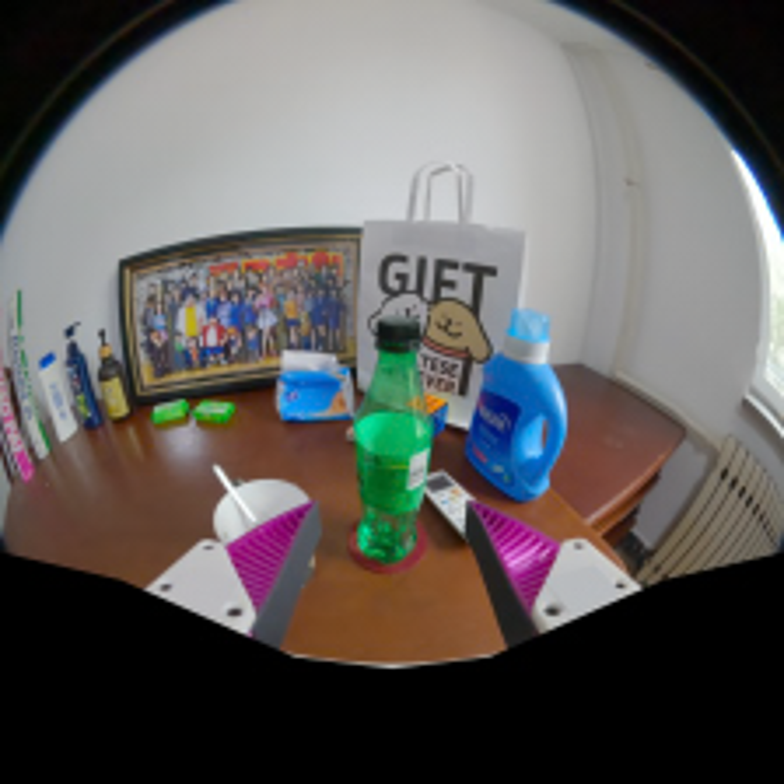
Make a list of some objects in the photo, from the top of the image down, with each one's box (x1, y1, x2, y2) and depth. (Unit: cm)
- white gift bag: [357, 161, 525, 427]; 44.8 cm
- framed group photo: [119, 228, 360, 402]; 57.2 cm
- blue detergent bottle: [466, 308, 567, 500]; 35.6 cm
- green plastic bottle: [354, 315, 434, 564]; 21.7 cm
- blue tissue pack: [276, 368, 354, 420]; 54.7 cm
- small green packet: [192, 399, 234, 424]; 51.6 cm
- small green packet: [150, 399, 189, 424]; 50.3 cm
- white remote control: [424, 469, 472, 539]; 36.4 cm
- white bowl: [214, 480, 308, 546]; 27.3 cm
- red round coaster: [346, 522, 427, 574]; 30.3 cm

